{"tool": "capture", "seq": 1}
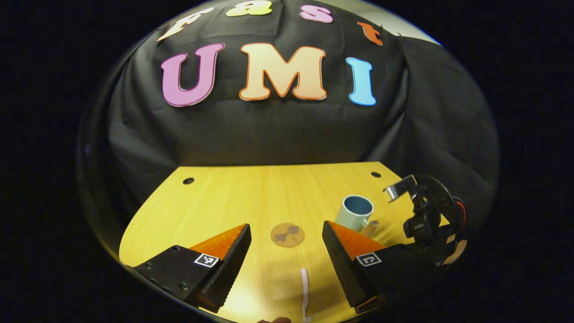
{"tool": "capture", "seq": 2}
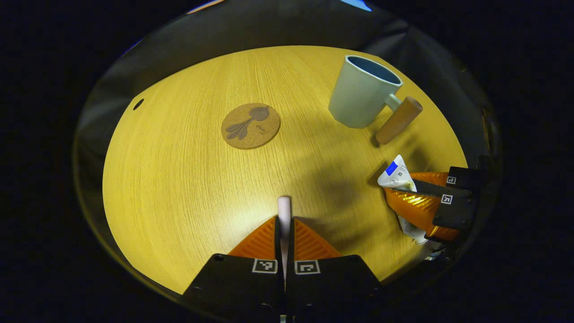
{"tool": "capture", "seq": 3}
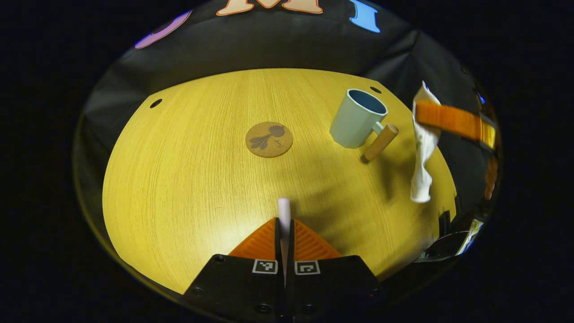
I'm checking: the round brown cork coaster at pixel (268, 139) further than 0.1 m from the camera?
Yes.
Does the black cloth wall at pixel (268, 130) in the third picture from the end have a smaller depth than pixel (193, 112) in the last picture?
No.
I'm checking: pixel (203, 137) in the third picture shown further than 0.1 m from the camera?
Yes.
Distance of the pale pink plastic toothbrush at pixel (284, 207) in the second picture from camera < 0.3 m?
Yes.
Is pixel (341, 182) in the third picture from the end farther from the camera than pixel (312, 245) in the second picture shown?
Yes.
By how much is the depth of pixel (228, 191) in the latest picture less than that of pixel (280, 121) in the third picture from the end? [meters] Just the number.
0.390
